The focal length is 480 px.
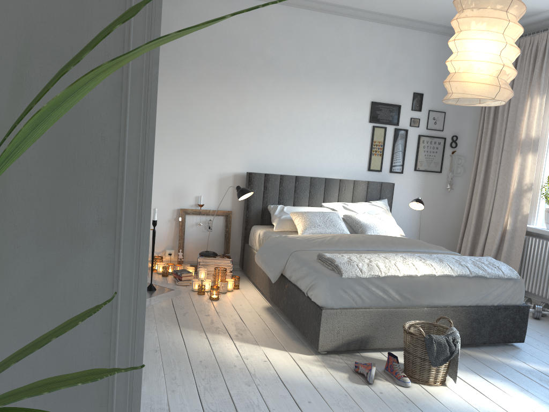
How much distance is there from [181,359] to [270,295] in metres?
1.29

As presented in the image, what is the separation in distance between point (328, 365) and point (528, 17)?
4.08 m

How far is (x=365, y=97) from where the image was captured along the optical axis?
5.22 m

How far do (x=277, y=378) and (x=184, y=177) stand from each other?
262 centimetres

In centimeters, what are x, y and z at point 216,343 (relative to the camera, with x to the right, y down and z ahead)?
(-37, 83, 309)

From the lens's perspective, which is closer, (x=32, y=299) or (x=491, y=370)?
(x=32, y=299)

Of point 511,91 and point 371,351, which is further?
point 371,351

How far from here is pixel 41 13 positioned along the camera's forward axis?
3.10ft

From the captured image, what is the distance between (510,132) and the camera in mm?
4942

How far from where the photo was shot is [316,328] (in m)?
3.03

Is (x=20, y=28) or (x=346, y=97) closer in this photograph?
(x=20, y=28)

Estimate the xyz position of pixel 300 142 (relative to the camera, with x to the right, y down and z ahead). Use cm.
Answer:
(28, -77, 507)

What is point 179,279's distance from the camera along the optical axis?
435 centimetres

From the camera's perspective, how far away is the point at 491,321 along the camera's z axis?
3.37 meters

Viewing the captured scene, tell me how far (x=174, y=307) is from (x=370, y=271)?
5.19ft

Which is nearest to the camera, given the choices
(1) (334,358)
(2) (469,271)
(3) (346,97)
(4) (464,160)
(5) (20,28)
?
(5) (20,28)

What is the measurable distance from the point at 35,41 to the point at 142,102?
0.23m

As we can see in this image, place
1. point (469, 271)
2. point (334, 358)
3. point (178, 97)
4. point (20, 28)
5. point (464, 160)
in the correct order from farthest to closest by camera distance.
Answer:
1. point (464, 160)
2. point (178, 97)
3. point (469, 271)
4. point (334, 358)
5. point (20, 28)

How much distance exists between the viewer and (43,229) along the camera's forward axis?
3.29 ft

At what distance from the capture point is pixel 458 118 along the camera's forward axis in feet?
18.4

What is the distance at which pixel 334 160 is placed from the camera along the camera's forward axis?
522 cm

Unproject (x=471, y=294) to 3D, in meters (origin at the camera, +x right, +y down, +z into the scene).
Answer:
(1.34, 0.55, 3.24)

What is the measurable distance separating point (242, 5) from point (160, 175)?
6.10 feet
